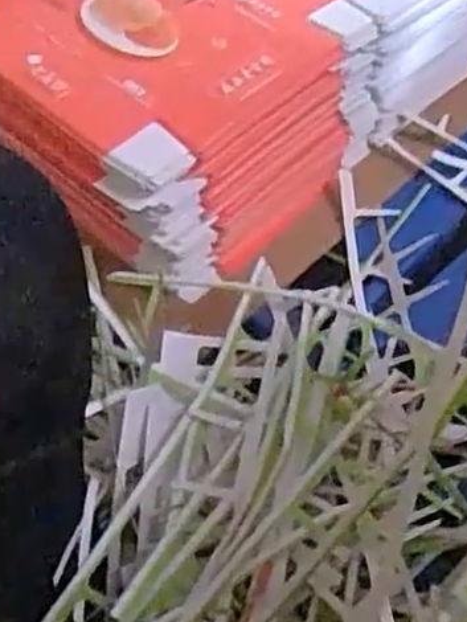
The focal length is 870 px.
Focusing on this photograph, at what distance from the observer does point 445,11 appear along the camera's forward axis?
0.81 meters

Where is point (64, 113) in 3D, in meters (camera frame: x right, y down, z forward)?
(-0.136, -0.161, 0.706)

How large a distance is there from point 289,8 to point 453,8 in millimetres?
181

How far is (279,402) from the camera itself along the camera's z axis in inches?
25.95

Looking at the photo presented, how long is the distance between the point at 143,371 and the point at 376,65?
0.36 meters

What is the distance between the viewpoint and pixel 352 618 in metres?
0.56

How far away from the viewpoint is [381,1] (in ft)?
2.52

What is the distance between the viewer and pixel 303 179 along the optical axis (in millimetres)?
805

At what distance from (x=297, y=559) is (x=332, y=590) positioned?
3.0cm

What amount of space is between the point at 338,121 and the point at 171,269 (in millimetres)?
206

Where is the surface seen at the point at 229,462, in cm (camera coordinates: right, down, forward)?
(-0.2, 10.6, 62.3)

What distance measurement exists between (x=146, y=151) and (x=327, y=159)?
21.8 cm

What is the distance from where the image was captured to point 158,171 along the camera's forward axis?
25.91 inches

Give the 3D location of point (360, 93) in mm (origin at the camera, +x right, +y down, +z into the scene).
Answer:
(120, -205, 801)

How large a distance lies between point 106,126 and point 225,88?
3.94 inches

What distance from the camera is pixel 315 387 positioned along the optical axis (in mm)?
653

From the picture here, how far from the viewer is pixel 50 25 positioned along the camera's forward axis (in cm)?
73.9

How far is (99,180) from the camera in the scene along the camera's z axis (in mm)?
688
